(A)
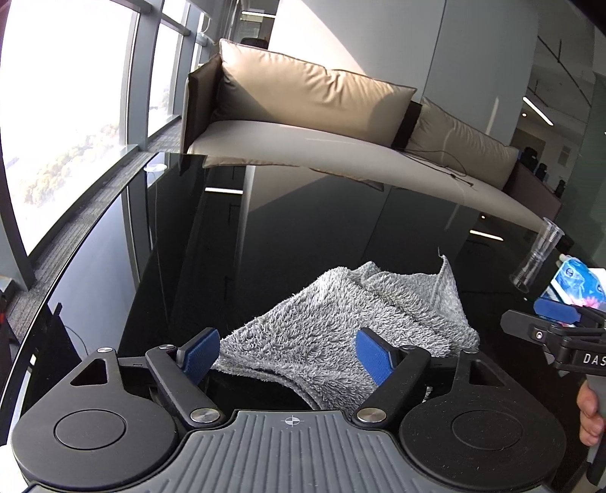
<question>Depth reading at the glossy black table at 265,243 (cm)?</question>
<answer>Approximately 30.0 cm.</answer>
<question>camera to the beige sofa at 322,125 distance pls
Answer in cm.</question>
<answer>119.5 cm from the camera.</answer>
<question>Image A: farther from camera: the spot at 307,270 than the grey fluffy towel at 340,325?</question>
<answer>Yep.</answer>
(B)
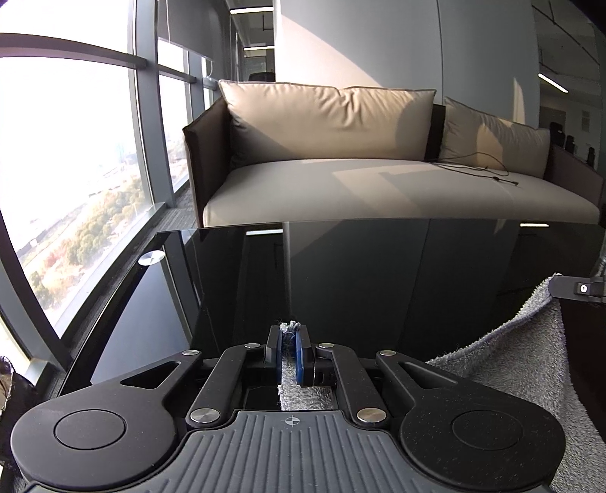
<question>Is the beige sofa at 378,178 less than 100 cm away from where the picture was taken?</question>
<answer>Yep.</answer>
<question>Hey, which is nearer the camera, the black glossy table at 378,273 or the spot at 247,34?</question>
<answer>It looks like the black glossy table at 378,273 is nearer.</answer>
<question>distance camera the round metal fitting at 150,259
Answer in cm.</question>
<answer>Close to 35.2 cm.</answer>
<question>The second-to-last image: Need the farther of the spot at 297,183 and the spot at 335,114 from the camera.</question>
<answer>The spot at 335,114 is farther.</answer>
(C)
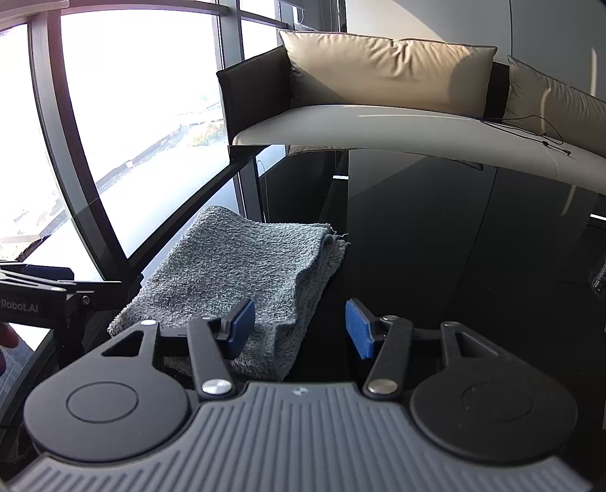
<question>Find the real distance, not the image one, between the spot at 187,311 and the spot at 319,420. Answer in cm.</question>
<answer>12.9 cm or so.</answer>
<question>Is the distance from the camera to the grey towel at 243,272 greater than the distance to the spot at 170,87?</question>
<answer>Nope.</answer>
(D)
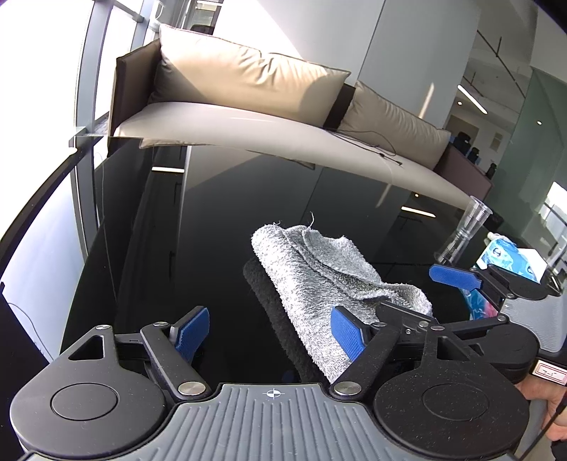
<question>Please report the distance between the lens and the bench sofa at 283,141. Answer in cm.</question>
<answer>The camera is 82.9 cm from the bench sofa at 283,141.</answer>
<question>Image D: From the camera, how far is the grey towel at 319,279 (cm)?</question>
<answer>Maybe 20.1 cm.</answer>
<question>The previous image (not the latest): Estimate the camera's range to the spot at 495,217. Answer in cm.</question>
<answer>It's roughly 27.5 cm from the lens.</answer>
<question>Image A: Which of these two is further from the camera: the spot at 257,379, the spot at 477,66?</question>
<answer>The spot at 477,66 is the farther one.</answer>
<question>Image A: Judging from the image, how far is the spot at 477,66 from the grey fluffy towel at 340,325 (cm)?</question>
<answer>Around 216.0 cm.</answer>
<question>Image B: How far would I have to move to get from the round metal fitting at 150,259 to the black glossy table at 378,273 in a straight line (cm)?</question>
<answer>Looks like 29.4 cm.</answer>
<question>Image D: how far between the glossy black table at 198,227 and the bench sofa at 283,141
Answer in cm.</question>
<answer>It's about 65.8 cm.</answer>
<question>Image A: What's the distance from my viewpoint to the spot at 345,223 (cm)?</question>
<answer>Around 37.2 cm.</answer>
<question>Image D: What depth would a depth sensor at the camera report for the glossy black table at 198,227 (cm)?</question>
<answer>27.2 cm from the camera.</answer>
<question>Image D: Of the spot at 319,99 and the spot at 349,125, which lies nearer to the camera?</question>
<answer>The spot at 319,99, I think.</answer>
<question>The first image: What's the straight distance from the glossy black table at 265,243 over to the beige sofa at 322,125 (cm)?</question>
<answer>Around 110.3 cm.</answer>
